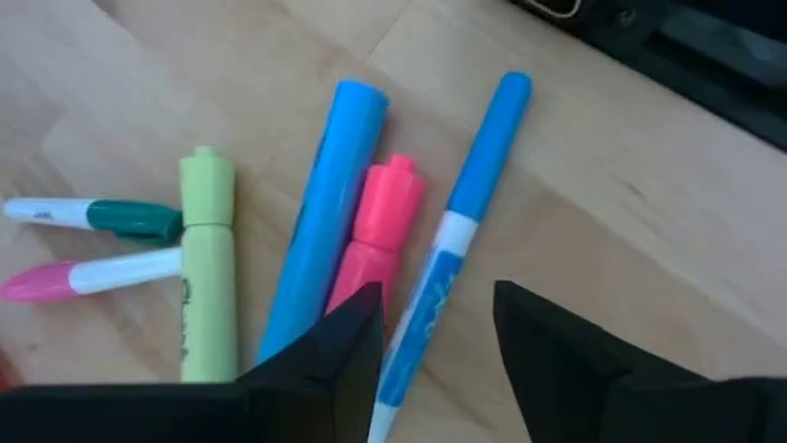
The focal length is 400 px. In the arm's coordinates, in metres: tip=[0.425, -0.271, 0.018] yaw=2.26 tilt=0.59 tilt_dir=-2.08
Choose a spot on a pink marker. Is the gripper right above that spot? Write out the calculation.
Pink marker: pixel (395, 186)
Spot straight below the gripper: (439, 295)
Error right in the image ≈ -0.012 m
Error up in the image ≈ 0.033 m
Image right, in the arm's axes = (cos(yaw), sin(yaw)) = (cos(2.26), sin(2.26)) = (-0.636, 0.772)
Image up, in the arm's axes = (-sin(yaw), cos(yaw)) = (-0.772, -0.636)
Move = error right × image right + error up × image up = -0.012 × (-0.636, 0.772) + 0.033 × (-0.772, -0.636) = (-0.018, -0.030) m
Goal = tip + move = (0.425, -0.271) + (-0.018, -0.030) = (0.407, -0.301) m
Distance to move = √((-0.018)² + (-0.030)²) = 0.035 m
Lined up (within 0.02 m)? 0.035 ≥ 0.02, so no
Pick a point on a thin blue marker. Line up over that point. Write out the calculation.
Thin blue marker: pixel (482, 170)
Spot straight below the gripper: (439, 295)
Error right in the image ≈ 0.014 m
Error up in the image ≈ 0.038 m
Image right, in the arm's axes = (cos(yaw), sin(yaw)) = (cos(2.26), sin(2.26)) = (-0.636, 0.772)
Image up, in the arm's axes = (-sin(yaw), cos(yaw)) = (-0.772, -0.636)
Move = error right × image right + error up × image up = 0.014 × (-0.636, 0.772) + 0.038 × (-0.772, -0.636) = (-0.038, -0.013) m
Goal = tip + move = (0.425, -0.271) + (-0.038, -0.013) = (0.387, -0.284) m
Distance to move = √((-0.038)² + (-0.013)²) = 0.040 m
Lined up to begin with (within 0.02 m)? 0.040 ≥ 0.02, so no
